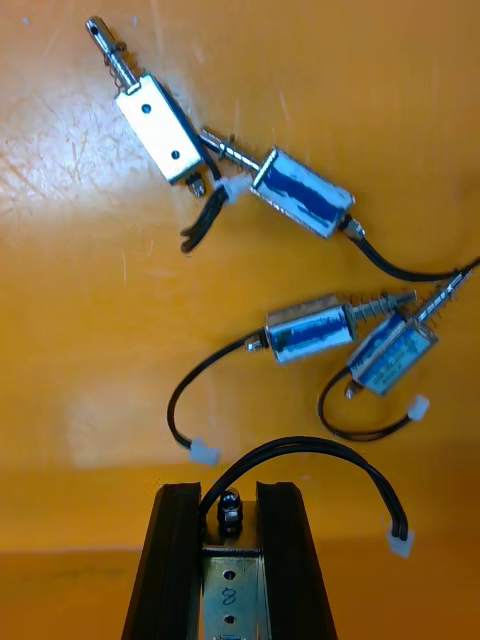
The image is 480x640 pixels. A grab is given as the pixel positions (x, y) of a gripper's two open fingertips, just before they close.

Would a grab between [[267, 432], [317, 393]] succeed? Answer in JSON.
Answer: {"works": true}

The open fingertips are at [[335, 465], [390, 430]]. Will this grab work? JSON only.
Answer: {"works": true}

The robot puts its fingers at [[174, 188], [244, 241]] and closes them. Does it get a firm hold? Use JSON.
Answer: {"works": true}

